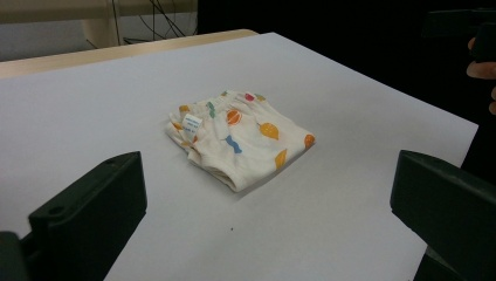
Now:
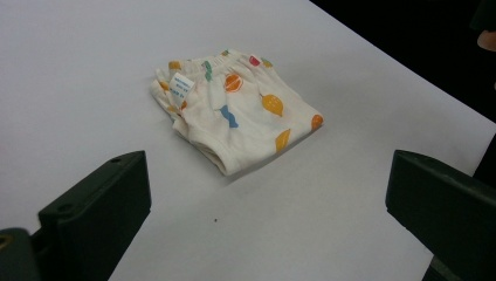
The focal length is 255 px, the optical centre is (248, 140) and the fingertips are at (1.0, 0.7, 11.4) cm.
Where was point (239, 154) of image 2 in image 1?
[245, 173]
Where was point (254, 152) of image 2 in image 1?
[258, 171]
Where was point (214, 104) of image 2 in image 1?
[220, 136]
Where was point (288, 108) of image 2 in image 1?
[283, 132]
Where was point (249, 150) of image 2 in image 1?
[253, 169]
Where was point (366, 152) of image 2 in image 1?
[357, 161]
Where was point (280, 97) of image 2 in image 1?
[275, 124]
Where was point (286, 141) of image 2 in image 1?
[284, 159]
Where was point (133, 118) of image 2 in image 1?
[154, 155]
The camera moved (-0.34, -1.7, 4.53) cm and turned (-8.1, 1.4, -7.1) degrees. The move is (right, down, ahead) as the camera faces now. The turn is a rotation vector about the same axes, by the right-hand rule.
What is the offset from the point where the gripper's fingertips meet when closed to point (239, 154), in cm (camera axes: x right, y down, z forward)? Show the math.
Same point in image 1: (245, 173)
Lens distortion: small
Corrected for the turn = (245, 173) rotated by (8.1, -1.4, 7.1) degrees = (237, 136)
Shift in y = 136 - 154 = -18 px
Pixels from centre = 136 - 140 = -4 px
Depth = (focal length * move down - pixels from centre * move ahead) / shift = (255 * (-1.7) - (-4) * 4.53) / (-18) = (-433.5 - (-18.12)) / (-18) = -415.38 / (-18) = 23.1 cm
Right of the camera = (x - centre x) * depth / focal length = (239 - 248) * 23.1 / 255 = -0.8 cm
Down from the camera = (y - centre y) * depth / focal length = (154 - 140) * 23.1 / 255 = 1.3 cm
From the fingertips = (right, down, depth) - fingertips = (-0.8, 1.3, 23.1) - (1.0, 0.7, 11.4) = (-1.8, 0.6, 11.7) cm
If I closed now, would that point be between the fingertips? no
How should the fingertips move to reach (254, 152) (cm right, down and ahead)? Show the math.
Same point in image 1: (258, 171)
Lens distortion: small
Corrected for the turn = (258, 171) rotated by (8.1, -1.4, 7.1) degrees = (250, 135)
Shift in y = 135 - 152 = -17 px
Pixels from centre = 135 - 140 = -5 px
Depth = (focal length * move down - pixels from centre * move ahead) / shift = (255 * (-1.7) - (-5) * 4.53) / (-17) = (-433.5 - (-22.65)) / (-17) = -410.85 / (-17) = 24.2 cm
Right of the camera = (x - centre x) * depth / focal length = (254 - 248) * 24.2 / 255 = 0.6 cm
Down from the camera = (y - centre y) * depth / focal length = (152 - 140) * 24.2 / 255 = 1.1 cm
From the fingertips = (right, down, depth) - fingertips = (0.6, 1.1, 24.2) - (1.0, 0.7, 11.4) = (-0.4, 0.4, 12.8) cm
If I closed now, would that point be between the fingertips? no
